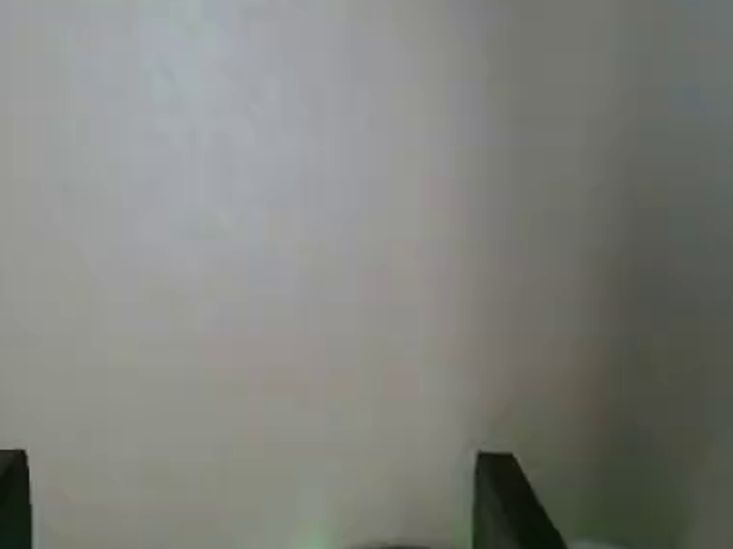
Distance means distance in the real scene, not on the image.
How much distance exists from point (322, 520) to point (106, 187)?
350 millimetres

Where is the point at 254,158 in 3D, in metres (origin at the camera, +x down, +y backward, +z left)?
(-0.078, -0.503, 0.076)

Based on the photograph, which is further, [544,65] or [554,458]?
[554,458]

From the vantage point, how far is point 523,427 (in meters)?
0.63

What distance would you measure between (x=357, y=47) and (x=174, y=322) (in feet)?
0.81

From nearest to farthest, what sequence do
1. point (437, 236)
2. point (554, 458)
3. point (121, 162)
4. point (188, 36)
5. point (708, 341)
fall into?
point (188, 36)
point (121, 162)
point (437, 236)
point (708, 341)
point (554, 458)

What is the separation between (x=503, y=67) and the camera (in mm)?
479

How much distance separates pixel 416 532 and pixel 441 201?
1.044 ft

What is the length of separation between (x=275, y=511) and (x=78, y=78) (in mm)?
400

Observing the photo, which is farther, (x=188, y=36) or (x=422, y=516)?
(x=422, y=516)

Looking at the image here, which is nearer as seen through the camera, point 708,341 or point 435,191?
point 435,191

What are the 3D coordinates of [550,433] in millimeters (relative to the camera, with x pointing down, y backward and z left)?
(126, -632, -146)

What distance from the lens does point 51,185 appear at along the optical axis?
19.92 inches

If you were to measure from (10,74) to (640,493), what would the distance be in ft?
1.94

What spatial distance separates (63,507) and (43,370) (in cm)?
14.9

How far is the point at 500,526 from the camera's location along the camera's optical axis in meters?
0.12

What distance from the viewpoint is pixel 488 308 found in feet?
1.87

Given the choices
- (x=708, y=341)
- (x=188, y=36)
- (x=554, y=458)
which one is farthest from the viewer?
(x=554, y=458)

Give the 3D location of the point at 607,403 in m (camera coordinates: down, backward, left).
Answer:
(0.100, -0.618, -0.187)

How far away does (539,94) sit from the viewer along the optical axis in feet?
1.60

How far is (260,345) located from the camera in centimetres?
57.9

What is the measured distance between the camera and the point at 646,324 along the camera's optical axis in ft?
1.91

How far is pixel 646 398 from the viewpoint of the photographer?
61.6cm
